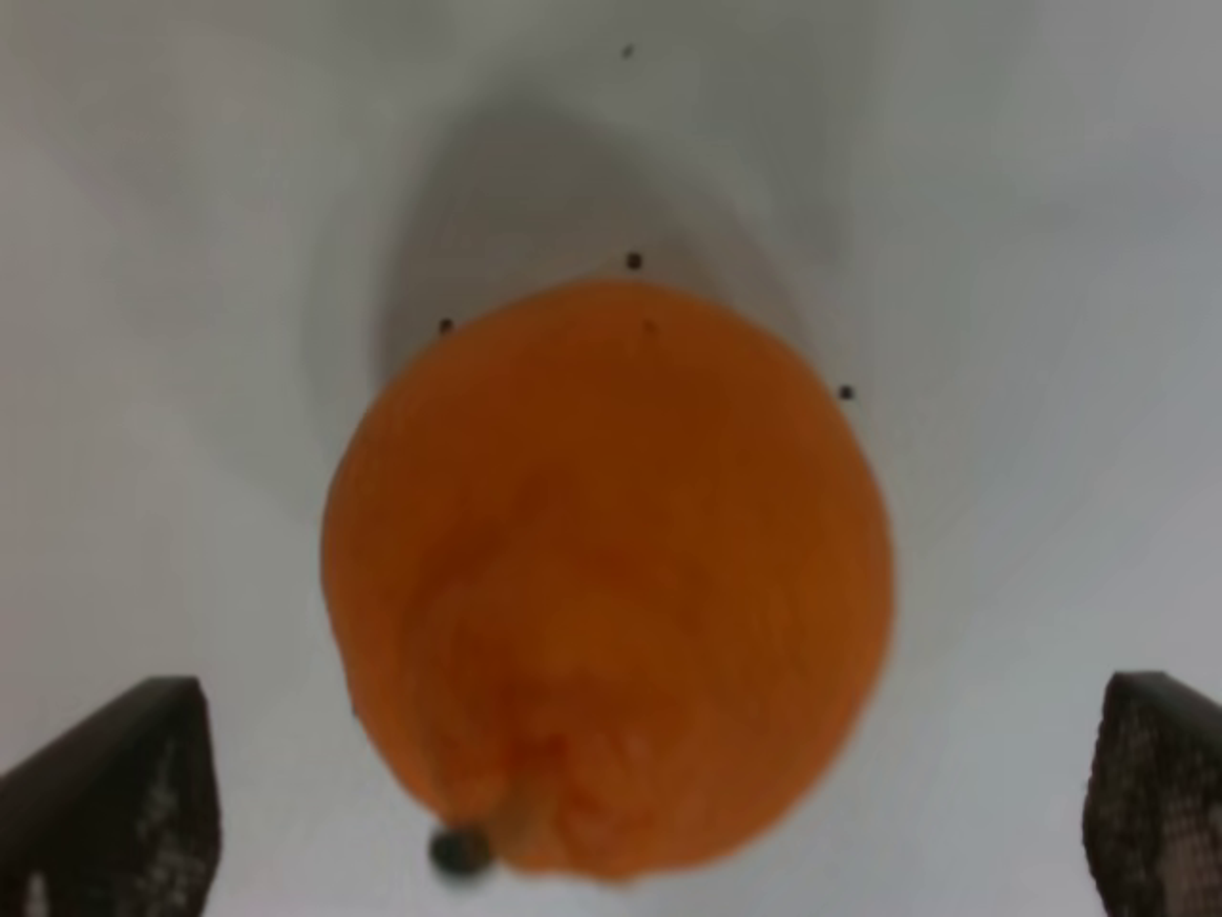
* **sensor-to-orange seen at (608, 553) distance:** 13.5 centimetres
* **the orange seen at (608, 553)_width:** 7.7 centimetres
